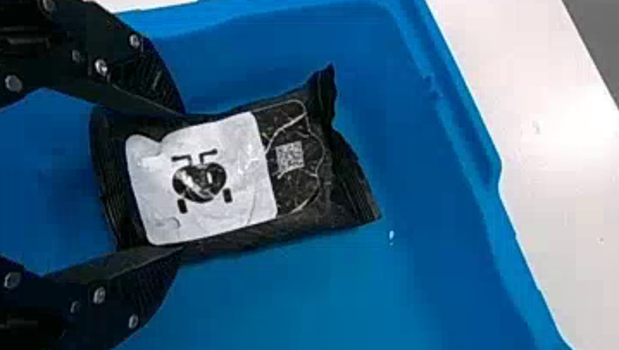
Of the point at (454, 238) and the point at (88, 52), the camera is farther from the point at (454, 238).
The depth of the point at (514, 61) is 28 cm.
The point at (554, 137) has a depth from the camera of 27 cm.
The depth of the point at (257, 225) is 19 cm.
The distance from the camera to the point at (273, 266) is 21 cm.
The camera is separated from the point at (230, 309) by 20 cm.
